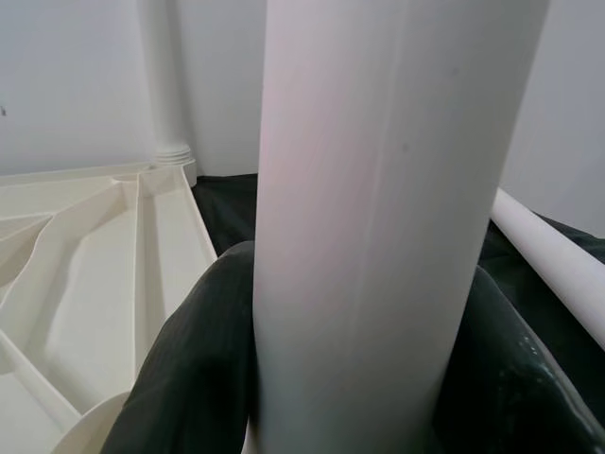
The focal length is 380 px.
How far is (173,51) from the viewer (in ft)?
1.66

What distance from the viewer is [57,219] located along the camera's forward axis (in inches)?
13.70

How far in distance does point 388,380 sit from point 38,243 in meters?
0.34

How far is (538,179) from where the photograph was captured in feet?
2.51

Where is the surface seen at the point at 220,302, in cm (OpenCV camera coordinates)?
(-1.3, 1.4, 6.2)

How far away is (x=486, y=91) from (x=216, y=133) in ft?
1.75

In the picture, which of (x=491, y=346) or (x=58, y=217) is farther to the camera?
(x=58, y=217)

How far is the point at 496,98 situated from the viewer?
0.05 metres

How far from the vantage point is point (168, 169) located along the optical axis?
49.7 centimetres

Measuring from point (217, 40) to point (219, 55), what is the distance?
0.02 meters

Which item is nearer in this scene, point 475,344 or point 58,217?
point 475,344

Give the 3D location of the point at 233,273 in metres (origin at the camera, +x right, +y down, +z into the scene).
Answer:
(-0.012, 0.010, 0.068)

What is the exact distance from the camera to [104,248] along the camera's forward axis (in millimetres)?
327

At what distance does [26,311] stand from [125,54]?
0.39 m

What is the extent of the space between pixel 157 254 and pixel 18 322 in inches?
3.87

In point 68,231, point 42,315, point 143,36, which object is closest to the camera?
point 42,315

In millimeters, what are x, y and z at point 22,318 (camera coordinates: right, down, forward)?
(-165, 60, 224)

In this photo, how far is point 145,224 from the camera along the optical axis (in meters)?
0.36

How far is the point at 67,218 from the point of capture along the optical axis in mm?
358

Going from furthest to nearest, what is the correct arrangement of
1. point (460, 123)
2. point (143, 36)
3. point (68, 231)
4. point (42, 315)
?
point (143, 36) → point (68, 231) → point (42, 315) → point (460, 123)

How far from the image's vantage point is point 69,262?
0.981 ft

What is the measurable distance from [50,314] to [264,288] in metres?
0.24

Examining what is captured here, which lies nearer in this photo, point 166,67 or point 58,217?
point 58,217
